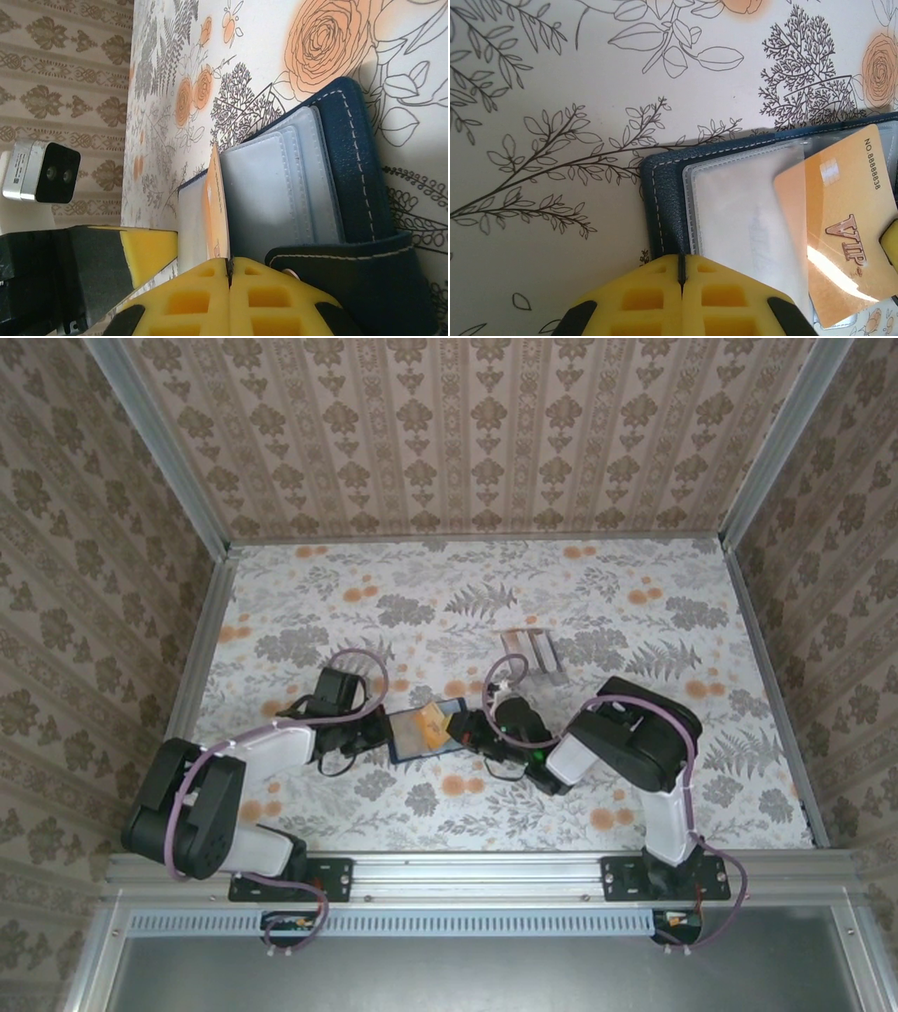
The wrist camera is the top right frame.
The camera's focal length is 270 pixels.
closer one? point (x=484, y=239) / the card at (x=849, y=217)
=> Point (x=484, y=239)
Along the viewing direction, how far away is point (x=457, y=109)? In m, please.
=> 0.063 meters
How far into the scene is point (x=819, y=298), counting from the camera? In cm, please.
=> 12.8 centimeters
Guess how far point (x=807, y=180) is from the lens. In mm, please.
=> 115 millimeters
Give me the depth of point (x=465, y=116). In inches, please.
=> 2.5 inches
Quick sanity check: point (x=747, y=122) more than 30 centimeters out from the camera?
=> No
